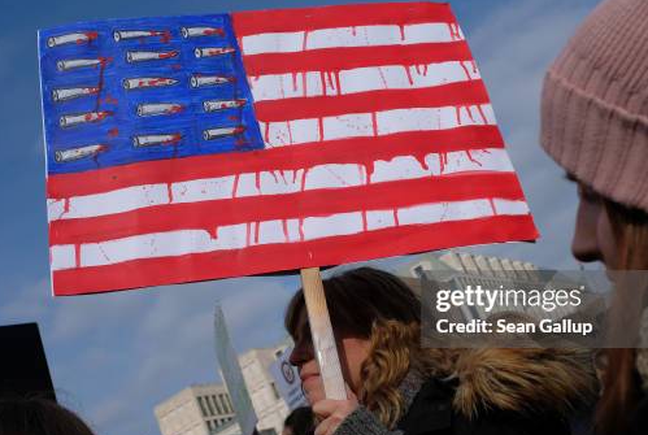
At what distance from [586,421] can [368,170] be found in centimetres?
110

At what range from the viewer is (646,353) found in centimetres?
105

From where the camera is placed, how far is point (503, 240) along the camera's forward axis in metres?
2.89

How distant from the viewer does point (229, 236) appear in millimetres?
2770

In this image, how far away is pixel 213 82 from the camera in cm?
305

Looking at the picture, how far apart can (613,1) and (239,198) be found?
1.67 meters

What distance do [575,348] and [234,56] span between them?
1520 millimetres

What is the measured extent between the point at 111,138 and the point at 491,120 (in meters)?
1.25

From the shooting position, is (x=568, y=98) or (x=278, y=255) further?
(x=278, y=255)

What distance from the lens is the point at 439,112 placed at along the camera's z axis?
3.14 meters

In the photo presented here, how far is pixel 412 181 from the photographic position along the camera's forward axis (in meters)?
2.93

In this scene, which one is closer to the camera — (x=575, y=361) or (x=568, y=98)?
(x=568, y=98)

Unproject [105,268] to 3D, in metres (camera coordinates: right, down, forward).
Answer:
(-0.62, 0.14, 2.69)

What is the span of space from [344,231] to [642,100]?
1593mm

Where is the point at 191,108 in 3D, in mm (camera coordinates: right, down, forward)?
(-417, -343, 2955)

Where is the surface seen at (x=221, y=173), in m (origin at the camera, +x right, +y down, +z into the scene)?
(-0.31, -0.13, 2.86)

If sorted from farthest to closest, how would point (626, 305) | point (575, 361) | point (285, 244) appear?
point (285, 244) → point (575, 361) → point (626, 305)

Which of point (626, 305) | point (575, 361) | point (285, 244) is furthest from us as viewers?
point (285, 244)

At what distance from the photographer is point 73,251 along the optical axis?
2700 millimetres

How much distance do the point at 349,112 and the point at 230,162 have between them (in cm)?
46

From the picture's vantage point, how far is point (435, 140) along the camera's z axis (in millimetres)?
3047

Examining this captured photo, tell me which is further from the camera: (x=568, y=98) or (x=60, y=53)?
(x=60, y=53)

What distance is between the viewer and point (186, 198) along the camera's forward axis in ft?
9.27
